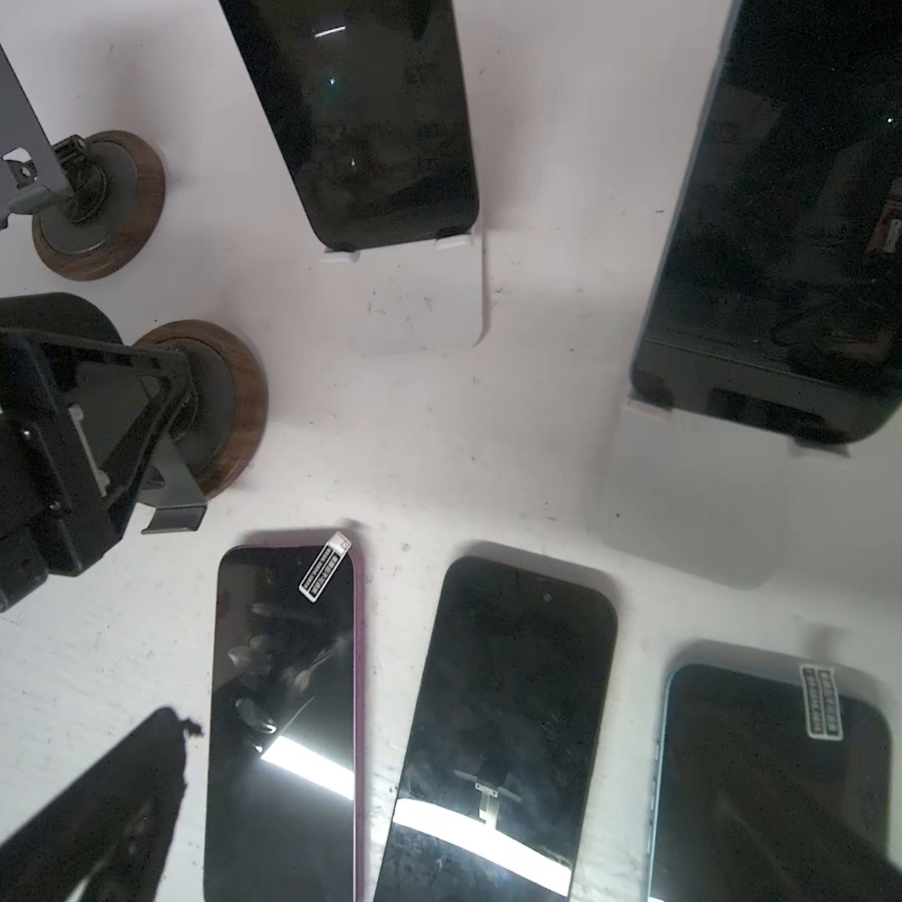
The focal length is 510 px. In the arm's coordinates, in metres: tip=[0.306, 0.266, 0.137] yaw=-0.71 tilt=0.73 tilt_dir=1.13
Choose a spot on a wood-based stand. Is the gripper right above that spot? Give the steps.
Wood-based stand: at (226, 374)
Going straight down, the gripper lands at: (504, 651)
Offset right in the picture ≈ -0.136 m
Offset up in the picture ≈ 0.118 m
Picture right, in the arm's axes = (cos(yaw), sin(yaw)) = (cos(-0.71), sin(-0.71)) = (0.758, -0.652)
Picture up, in the arm's axes = (-sin(yaw), cos(yaw)) = (0.652, 0.758)
Move = offset right · picture right + offset up · picture up = -0.136 · (0.758, -0.652) + 0.118 · (0.652, 0.758) = (-0.026, 0.178) m
Target = tip + move = (0.306, 0.266) + (-0.026, 0.178) = (0.280, 0.444) m
Distance to move = √((-0.026)² + 0.178²) = 0.180 m
Lined up (within 0.02 m)? 0.180 ≥ 0.02, so no
